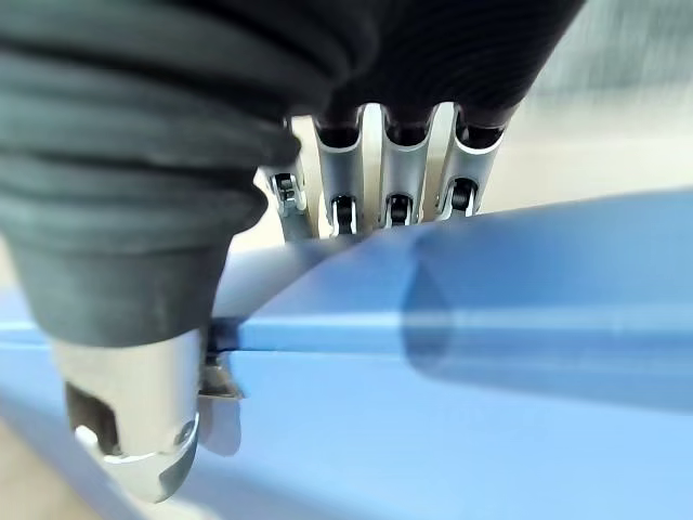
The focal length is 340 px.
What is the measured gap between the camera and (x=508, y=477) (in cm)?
7.6

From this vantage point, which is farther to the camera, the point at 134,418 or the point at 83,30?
the point at 134,418

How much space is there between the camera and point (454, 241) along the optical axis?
85 mm

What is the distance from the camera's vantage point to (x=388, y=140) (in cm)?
11.4

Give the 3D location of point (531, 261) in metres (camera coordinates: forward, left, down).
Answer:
(0.065, -0.039, -0.003)

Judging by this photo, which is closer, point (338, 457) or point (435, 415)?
point (435, 415)

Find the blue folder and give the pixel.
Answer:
(487,356)

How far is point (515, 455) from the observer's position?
7.2cm

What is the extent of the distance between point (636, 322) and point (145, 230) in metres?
0.07

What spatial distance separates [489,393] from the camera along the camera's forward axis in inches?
2.53

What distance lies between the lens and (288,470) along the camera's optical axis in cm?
10.9

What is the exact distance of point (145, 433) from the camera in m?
0.08

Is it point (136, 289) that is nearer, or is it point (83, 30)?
point (83, 30)

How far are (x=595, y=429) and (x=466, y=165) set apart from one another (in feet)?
0.30

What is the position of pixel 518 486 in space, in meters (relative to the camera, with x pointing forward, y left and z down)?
(0.076, -0.042, 0.046)

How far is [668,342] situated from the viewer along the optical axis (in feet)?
0.14

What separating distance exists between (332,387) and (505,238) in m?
0.05

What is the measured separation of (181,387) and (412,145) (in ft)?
0.32
